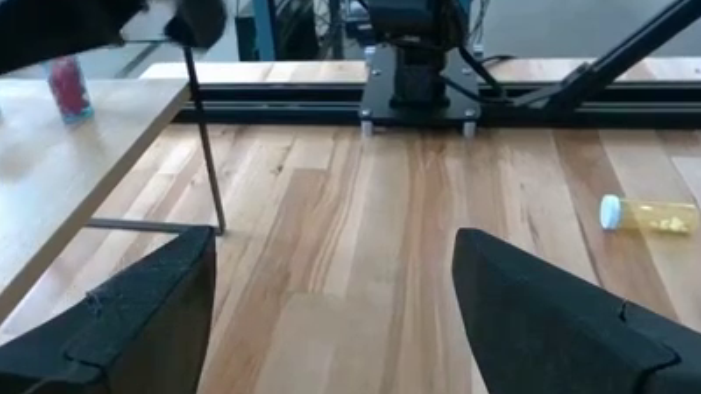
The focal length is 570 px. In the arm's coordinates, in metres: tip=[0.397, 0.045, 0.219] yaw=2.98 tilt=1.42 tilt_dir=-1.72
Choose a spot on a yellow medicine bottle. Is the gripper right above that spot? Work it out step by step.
Yellow medicine bottle: pixel (624, 214)
Where the gripper would land: below the picture
Error right in the picture ≈ 0.226 m
Error up in the picture ≈ 0.280 m
Picture right, in the arm's axes = (cos(yaw), sin(yaw)) = (cos(2.98), sin(2.98)) = (-0.987, 0.161)
Picture up, in the arm's axes = (-sin(yaw), cos(yaw)) = (-0.161, -0.987)
Move = error right · picture right + error up · picture up = 0.226 · (-0.987, 0.161) + 0.280 · (-0.161, -0.987) = (-0.268, -0.240) m
Goal = tip + move = (0.397, 0.045) + (-0.268, -0.240) = (0.129, -0.195) m
Length of the move = √((-0.268)² + (-0.240)²) = 0.360 m
Lined up (within 0.02 m)? 0.360 ≥ 0.02, so no
